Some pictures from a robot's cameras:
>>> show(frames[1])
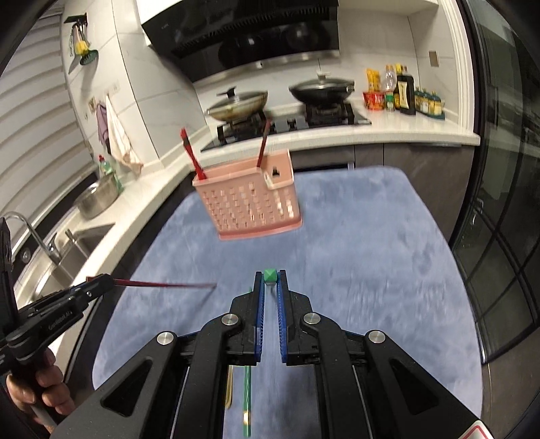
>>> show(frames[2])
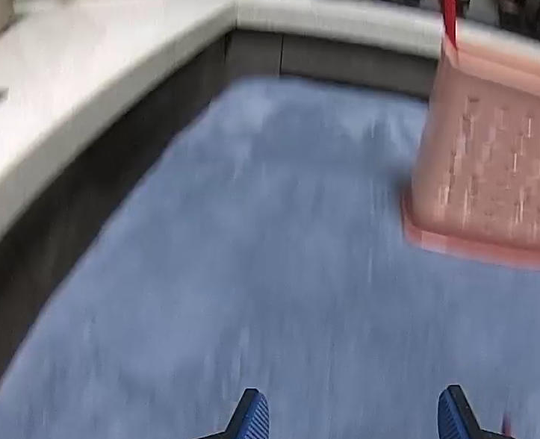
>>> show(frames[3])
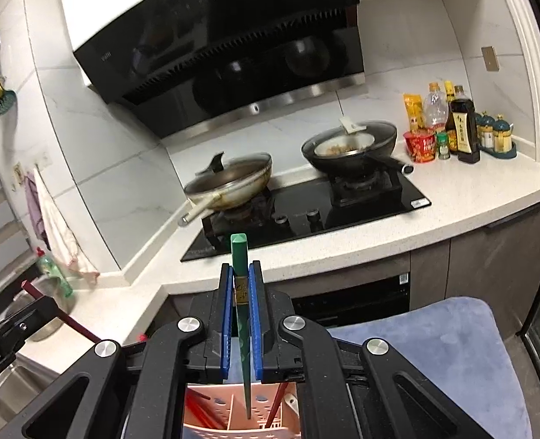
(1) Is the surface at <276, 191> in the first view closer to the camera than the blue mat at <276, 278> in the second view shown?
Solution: no
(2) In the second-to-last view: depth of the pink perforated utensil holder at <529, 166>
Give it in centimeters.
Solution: 27.2
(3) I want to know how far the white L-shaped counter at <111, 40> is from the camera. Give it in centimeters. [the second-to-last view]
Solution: 51.8
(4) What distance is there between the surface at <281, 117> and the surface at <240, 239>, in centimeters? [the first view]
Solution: 91.2
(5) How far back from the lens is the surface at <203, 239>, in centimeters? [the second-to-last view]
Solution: 33.6
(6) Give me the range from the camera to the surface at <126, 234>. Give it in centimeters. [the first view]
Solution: 49.3
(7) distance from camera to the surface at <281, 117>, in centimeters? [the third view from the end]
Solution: 107.4
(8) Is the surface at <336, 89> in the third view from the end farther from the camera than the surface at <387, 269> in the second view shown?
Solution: yes
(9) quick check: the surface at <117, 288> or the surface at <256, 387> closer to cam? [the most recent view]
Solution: surface at <256, 387>
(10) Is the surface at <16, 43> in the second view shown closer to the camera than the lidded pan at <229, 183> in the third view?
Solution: yes
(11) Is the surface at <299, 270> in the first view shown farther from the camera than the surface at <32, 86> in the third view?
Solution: no
